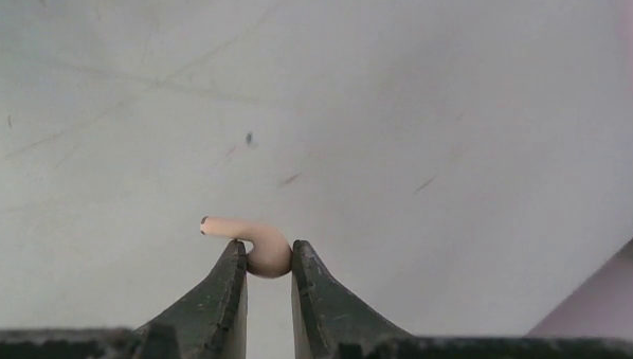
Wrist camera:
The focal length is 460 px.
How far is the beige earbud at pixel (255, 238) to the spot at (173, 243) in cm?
about 20.7cm

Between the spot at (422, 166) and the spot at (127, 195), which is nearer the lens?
the spot at (127, 195)

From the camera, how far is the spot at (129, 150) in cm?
about 30.0cm

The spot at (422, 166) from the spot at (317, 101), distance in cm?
about 12.8cm

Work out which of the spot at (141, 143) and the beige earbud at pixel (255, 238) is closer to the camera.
the beige earbud at pixel (255, 238)

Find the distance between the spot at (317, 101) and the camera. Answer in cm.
about 36.8cm

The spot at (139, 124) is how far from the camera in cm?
about 30.1cm

